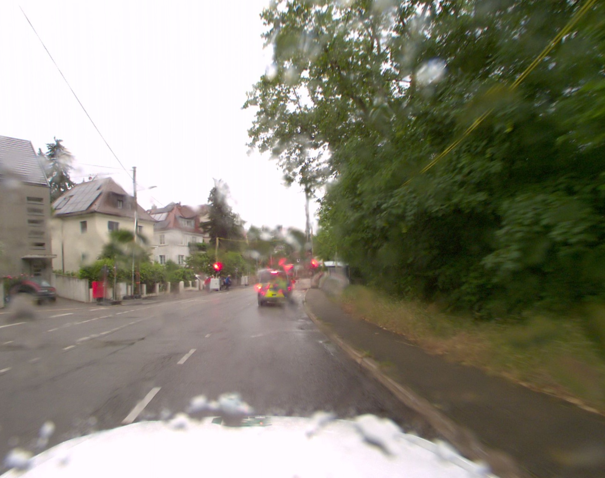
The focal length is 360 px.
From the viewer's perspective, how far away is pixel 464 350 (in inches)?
250

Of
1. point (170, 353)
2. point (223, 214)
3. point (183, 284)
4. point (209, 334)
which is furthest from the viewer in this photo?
point (223, 214)

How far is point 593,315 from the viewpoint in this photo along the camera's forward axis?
627 cm

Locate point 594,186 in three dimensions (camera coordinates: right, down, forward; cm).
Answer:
(445, -75, 677)

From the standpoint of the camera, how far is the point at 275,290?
64.2ft

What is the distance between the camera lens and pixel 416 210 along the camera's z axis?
9.09 metres

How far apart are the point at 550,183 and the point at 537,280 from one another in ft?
5.64

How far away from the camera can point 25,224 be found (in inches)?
907

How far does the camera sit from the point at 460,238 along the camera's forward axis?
424 inches

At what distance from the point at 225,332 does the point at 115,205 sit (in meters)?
32.1

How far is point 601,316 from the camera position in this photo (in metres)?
6.00

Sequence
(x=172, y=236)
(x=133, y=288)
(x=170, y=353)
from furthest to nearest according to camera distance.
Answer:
(x=172, y=236)
(x=133, y=288)
(x=170, y=353)

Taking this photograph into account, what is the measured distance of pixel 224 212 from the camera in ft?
205

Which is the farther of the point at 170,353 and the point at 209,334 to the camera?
the point at 209,334

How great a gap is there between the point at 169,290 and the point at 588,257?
2952cm

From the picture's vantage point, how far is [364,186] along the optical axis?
32.6 feet

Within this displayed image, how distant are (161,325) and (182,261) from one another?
4506 centimetres

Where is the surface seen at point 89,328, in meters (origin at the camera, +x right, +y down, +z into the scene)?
(-6.71, 2.73, 10.21)

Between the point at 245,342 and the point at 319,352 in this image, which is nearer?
the point at 319,352

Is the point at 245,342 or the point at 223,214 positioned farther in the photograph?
the point at 223,214

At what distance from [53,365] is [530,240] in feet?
26.3

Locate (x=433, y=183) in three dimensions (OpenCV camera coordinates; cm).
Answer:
(250, -104, 801)

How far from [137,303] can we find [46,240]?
10474 millimetres
